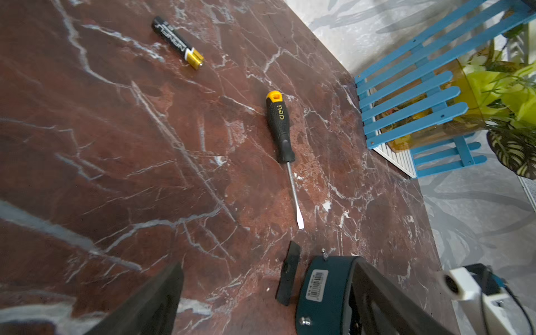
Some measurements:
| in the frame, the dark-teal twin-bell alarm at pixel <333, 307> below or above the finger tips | below |
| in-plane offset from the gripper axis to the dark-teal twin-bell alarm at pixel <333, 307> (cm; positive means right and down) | +5.9, +9.1 |
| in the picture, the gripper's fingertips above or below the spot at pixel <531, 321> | above |
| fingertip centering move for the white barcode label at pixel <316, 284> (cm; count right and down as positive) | +5.0, +9.7 |
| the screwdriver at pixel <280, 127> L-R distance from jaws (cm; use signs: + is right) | +1.7 |
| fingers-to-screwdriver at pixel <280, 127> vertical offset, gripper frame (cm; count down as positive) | -2.4 |
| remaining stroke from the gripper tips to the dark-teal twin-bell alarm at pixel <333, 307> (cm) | 3.3 |
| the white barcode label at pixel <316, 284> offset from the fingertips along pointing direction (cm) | 5.7 |
